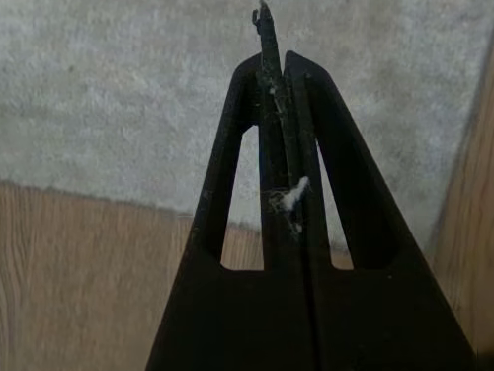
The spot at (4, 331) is 0.000 m above the floor.
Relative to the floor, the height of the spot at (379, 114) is 0.016 m.
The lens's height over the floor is 0.543 m.
